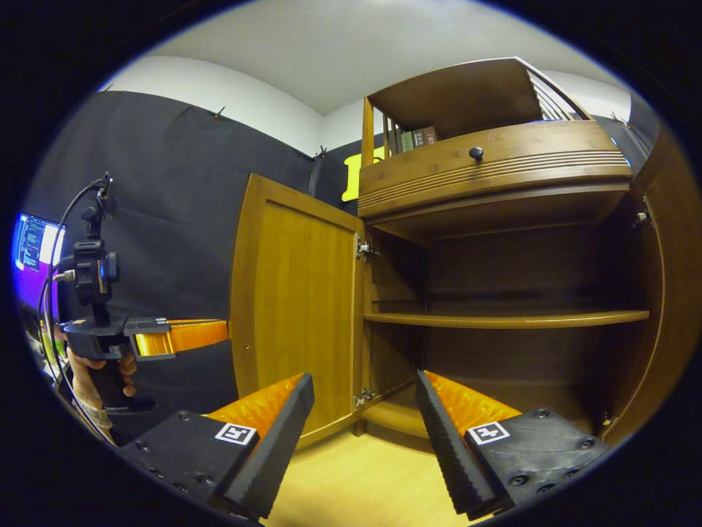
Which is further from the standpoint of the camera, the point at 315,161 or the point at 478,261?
the point at 315,161

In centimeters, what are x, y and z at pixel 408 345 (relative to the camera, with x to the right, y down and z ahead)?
(16.9, 27.7, 64.2)

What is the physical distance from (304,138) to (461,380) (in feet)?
6.476

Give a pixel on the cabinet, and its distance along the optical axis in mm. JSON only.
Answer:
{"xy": [508, 241], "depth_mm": 578}

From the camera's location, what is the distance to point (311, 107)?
5.497ft

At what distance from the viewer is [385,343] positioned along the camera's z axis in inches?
21.96

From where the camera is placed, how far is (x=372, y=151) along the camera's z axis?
569mm

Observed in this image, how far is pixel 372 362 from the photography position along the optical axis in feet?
1.695

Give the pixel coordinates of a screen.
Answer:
[33, 257]

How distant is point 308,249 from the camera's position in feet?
1.357

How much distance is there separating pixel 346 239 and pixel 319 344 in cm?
24.7

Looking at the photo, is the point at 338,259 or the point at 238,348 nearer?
the point at 238,348

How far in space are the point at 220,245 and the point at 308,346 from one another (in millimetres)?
661

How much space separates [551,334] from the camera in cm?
46.2

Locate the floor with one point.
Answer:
(362, 483)

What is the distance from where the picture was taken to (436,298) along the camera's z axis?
0.712 meters

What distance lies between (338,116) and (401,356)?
2077 mm

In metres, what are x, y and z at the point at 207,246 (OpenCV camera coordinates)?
(-0.552, -0.078, 0.778)

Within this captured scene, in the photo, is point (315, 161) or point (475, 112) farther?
point (315, 161)

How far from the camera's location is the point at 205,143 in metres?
0.745
